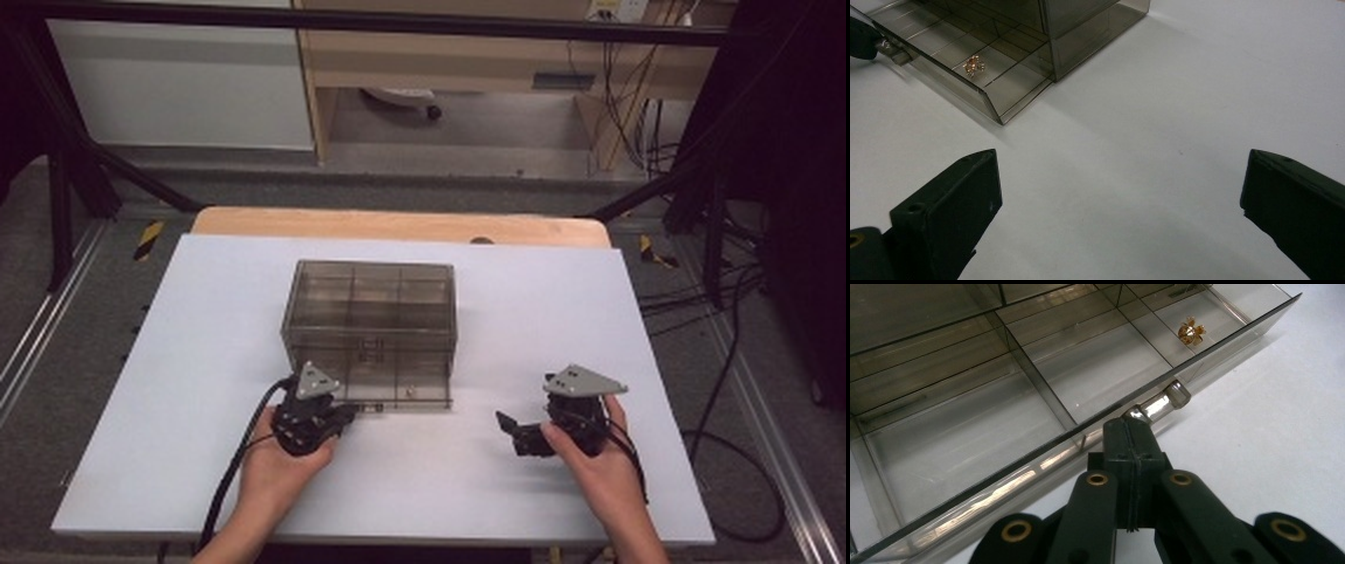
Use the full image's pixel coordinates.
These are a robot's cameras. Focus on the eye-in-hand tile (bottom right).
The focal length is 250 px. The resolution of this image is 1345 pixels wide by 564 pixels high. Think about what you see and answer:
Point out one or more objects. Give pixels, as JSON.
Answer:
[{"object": "smoky transparent plastic drawer", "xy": [1025, 389]}]

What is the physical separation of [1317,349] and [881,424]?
25.4 centimetres

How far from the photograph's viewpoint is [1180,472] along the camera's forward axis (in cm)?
7.2

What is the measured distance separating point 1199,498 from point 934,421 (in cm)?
11.5

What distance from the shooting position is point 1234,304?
18.2 centimetres

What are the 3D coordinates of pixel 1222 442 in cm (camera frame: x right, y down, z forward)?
(6.3, 0.9, 12.8)

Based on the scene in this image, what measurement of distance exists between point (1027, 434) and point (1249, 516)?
0.349 feet

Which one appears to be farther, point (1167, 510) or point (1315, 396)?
point (1315, 396)

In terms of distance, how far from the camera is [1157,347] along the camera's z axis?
153 mm

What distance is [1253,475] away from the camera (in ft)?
0.40

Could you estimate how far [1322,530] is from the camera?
112 mm

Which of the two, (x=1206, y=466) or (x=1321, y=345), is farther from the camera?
(x=1321, y=345)

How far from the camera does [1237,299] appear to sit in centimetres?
18.5

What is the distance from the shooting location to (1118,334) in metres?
0.15

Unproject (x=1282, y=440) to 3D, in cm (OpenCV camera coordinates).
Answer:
(9.7, 0.9, 13.2)

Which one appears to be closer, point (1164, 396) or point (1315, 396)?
point (1164, 396)

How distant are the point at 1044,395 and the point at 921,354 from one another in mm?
67

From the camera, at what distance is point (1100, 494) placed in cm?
6.3
